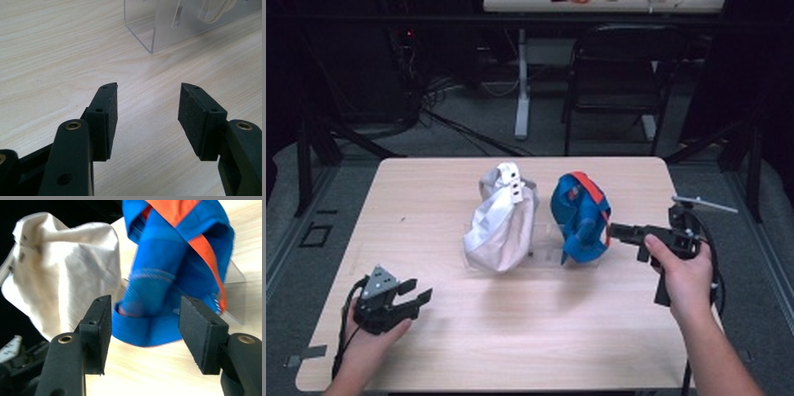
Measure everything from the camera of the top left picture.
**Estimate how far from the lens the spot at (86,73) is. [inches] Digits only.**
7.6

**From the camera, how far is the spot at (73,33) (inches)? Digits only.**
9.0

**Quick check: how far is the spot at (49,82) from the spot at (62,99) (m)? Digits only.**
0.026

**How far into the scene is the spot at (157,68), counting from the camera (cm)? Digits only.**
19.9

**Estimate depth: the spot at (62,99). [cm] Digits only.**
17.5

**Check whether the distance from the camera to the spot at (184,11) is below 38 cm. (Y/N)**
Y

